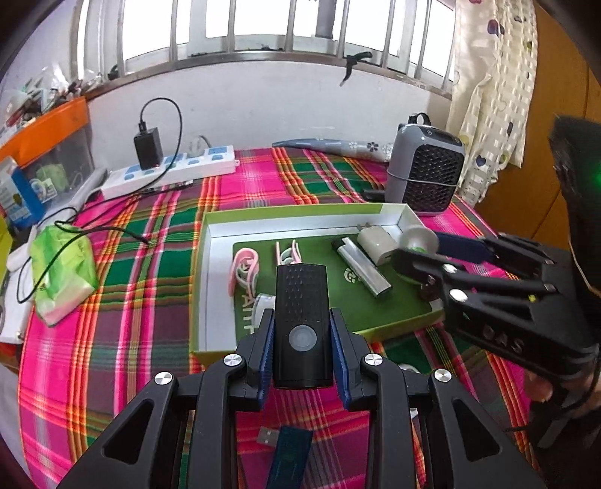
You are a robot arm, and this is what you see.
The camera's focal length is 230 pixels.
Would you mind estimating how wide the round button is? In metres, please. about 0.012 meters
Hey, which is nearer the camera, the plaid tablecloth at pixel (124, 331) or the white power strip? the plaid tablecloth
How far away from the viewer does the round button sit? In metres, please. about 0.101 meters
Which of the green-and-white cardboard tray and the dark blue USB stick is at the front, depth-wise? the dark blue USB stick
